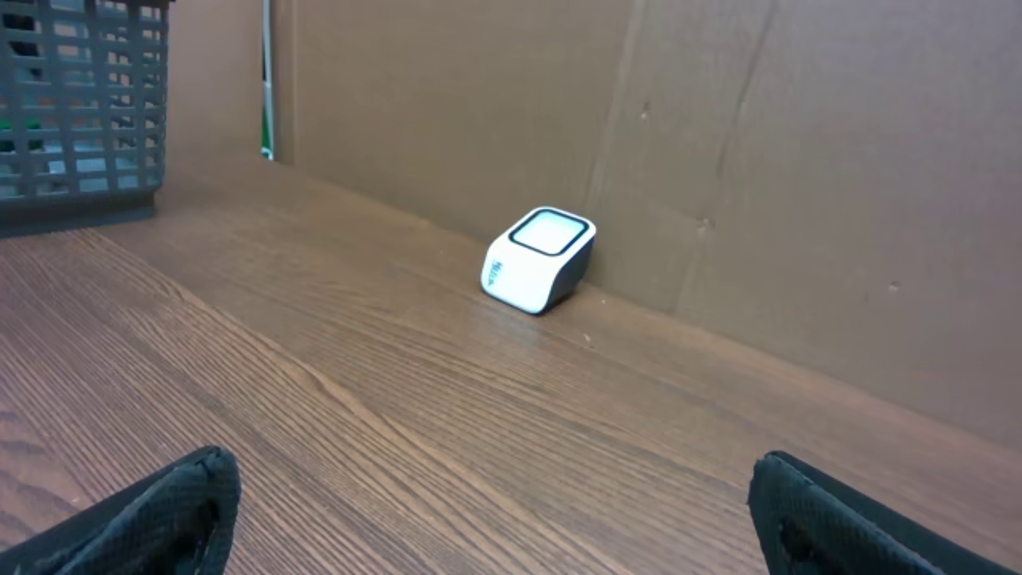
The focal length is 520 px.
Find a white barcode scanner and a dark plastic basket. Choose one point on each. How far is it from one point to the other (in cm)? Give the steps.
White barcode scanner: pixel (537, 256), depth ≈ 56.8 cm
Dark plastic basket: pixel (83, 47), depth ≈ 50.6 cm
Difference across the image ≈ 49.4 cm
Depth difference = 56.8 − 50.6 = 6.2 cm
Distance = √(difference across the image² + depth difference²) = √(49.4² + 6.2²) = 49.8 cm
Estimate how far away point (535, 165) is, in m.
0.696
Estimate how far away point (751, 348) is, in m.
0.588
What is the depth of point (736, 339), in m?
0.603
